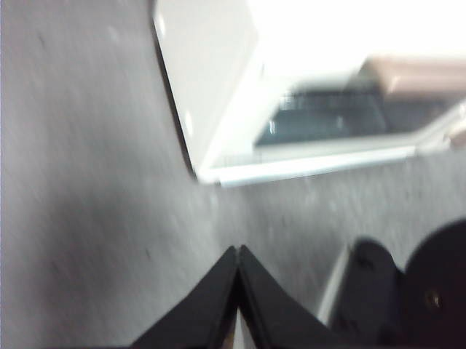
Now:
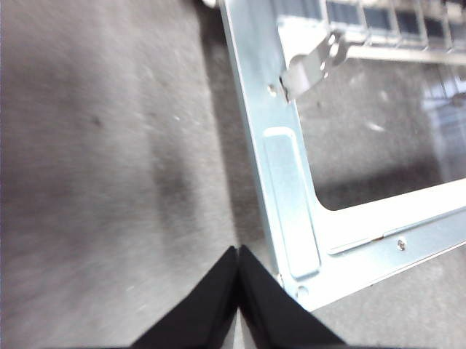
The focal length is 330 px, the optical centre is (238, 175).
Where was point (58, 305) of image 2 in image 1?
out of view
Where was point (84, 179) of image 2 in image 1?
[143, 288]
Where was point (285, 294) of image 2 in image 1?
on the gripper
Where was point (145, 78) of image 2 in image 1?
[173, 226]
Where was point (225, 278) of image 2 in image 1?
on the gripper
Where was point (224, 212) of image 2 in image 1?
hidden
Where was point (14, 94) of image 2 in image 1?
[108, 246]
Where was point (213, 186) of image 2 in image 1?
hidden
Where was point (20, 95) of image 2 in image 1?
[111, 246]
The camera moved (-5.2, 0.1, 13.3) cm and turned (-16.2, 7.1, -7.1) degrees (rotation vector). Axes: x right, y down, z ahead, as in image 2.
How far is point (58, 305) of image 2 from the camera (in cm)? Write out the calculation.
In image 1: out of view, so can't triangulate
Estimated depth: about 14.3 cm
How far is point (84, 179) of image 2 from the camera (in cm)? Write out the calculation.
In image 1: (143, 288)
Lens distortion: small
Corrected for the turn = (143, 288) rotated by (16.2, -7.1, 7.1) degrees = (95, 179)
Disparity in x = 95 - 84 = 11 px
Pixels from centre = 95 - 238 = -143 px
Depth = (focal length * move right - pixels from centre * move ahead) / disparity = (330 * (-5.2) - (-143) * 13.3) / 11 = (-1716 - (-1901.9)) / 11 = 185.9 / 11 = 16.9 cm
